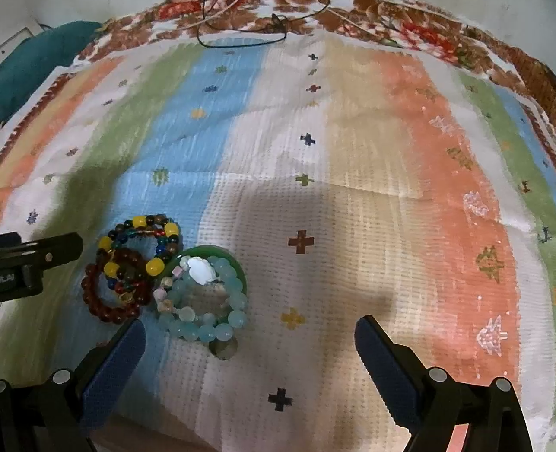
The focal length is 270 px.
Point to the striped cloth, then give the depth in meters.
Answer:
(385, 148), 0.260 meters

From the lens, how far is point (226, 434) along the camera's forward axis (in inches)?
5.24

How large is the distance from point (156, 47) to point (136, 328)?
0.62 m

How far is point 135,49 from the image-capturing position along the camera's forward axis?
472 millimetres

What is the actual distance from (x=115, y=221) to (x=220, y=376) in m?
0.17

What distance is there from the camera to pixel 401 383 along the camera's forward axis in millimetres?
68

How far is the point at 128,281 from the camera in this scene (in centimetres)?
18.5

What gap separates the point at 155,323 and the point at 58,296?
0.11m

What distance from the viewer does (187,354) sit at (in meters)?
0.16

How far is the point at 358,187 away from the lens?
23.1 cm

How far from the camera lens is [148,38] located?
49.5cm

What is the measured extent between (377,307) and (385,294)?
0.01 metres

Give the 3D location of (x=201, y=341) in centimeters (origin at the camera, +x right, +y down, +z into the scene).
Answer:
(-5.3, 8.0, 16.7)

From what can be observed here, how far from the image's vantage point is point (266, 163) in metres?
0.25

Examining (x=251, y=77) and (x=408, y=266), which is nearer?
(x=408, y=266)

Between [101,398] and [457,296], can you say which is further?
[457,296]

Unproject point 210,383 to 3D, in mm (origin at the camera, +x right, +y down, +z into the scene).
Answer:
(-44, 105, 152)

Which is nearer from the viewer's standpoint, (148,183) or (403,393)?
(403,393)
